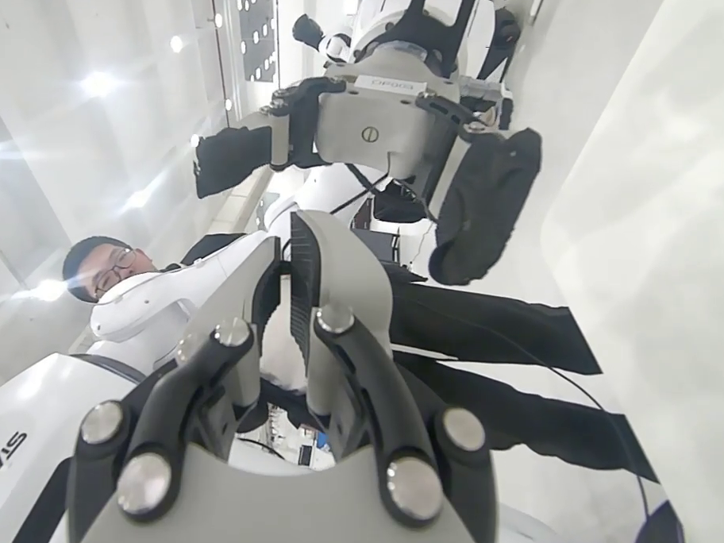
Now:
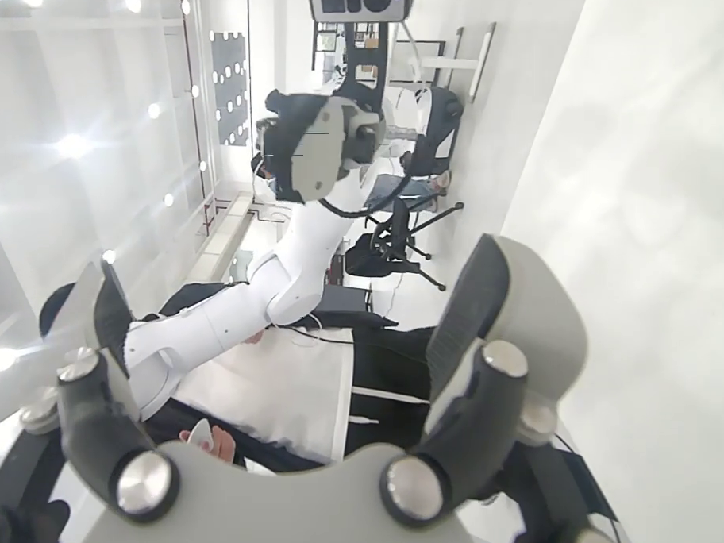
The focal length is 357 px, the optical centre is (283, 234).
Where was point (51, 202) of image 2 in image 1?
[81, 143]
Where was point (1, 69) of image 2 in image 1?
[19, 1]
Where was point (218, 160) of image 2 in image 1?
[244, 98]
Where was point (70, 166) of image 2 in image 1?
[96, 106]
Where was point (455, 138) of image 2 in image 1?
[507, 68]
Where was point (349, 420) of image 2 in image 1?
hidden
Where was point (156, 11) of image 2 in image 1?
out of view
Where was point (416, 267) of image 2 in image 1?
hidden
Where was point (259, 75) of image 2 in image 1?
out of view
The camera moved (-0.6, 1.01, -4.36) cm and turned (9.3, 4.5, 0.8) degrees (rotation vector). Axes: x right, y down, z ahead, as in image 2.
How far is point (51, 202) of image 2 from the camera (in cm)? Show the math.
Same point in image 1: (81, 143)
Lens distortion: small
Without the rotation = (81, 143) rotated by (-9.3, -4.5, -0.8) degrees = (48, 203)
Disparity in x = 48 − 51 = -3 px, too small to triangulate
Estimated depth ≈ 416.3 cm
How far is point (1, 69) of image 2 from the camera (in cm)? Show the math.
Same point in image 1: (19, 1)
Lens distortion: small
Without the rotation = (19, 1) rotated by (-9.3, -4.5, -0.8) degrees = (-4, 69)
Disparity in x = -4 − 1 = -5 px, too small to triangulate
Estimated depth ≈ 368.8 cm
